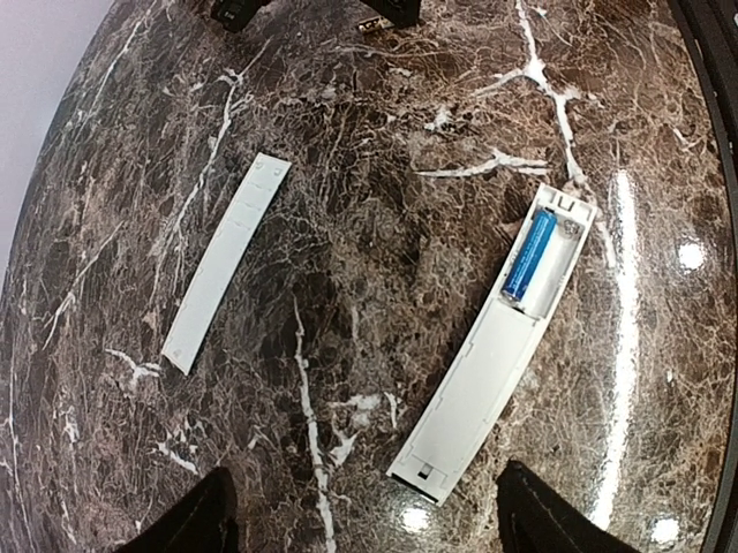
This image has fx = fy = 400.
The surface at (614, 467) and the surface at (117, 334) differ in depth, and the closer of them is the surface at (614, 467).
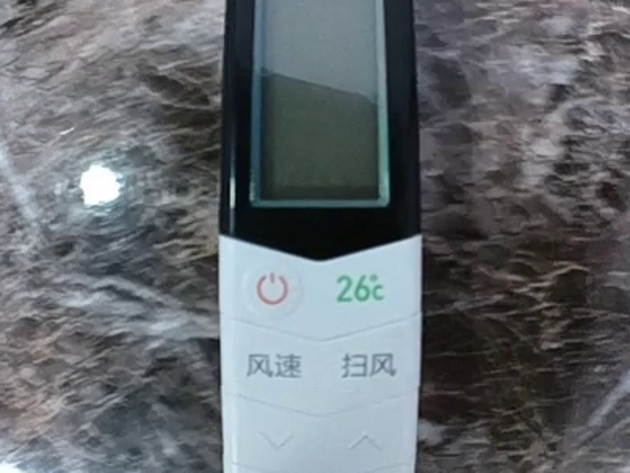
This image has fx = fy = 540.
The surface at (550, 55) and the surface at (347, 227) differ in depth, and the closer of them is the surface at (347, 227).
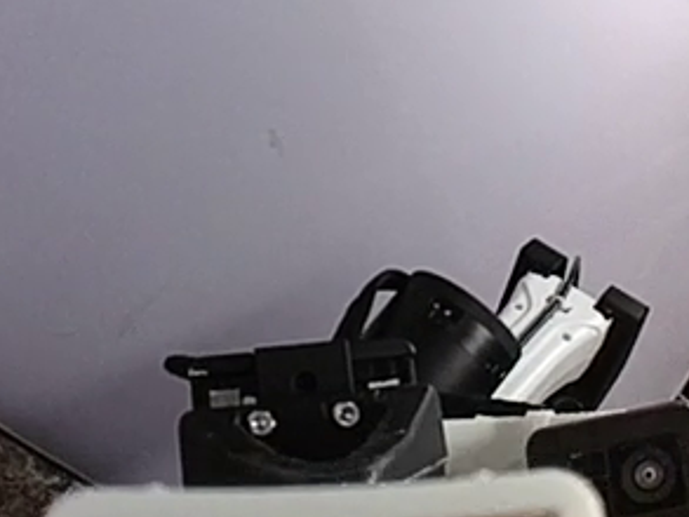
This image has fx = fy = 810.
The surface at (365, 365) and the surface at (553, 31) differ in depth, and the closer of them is the surface at (365, 365).
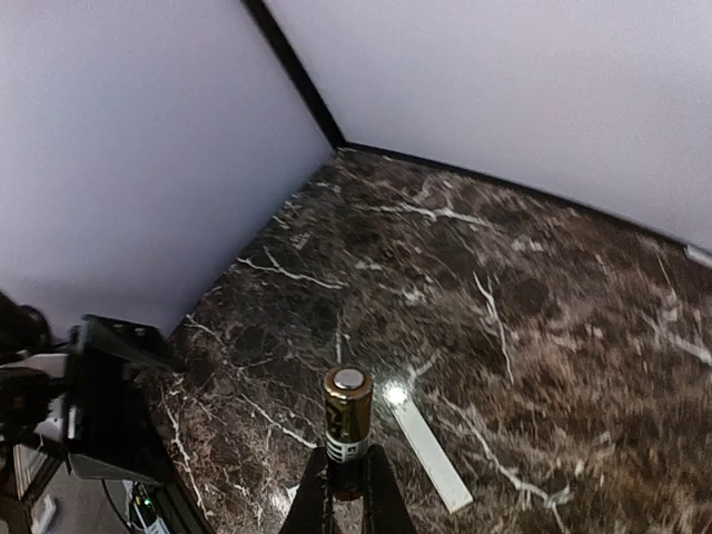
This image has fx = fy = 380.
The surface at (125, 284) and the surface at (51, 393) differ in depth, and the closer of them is the surface at (51, 393).
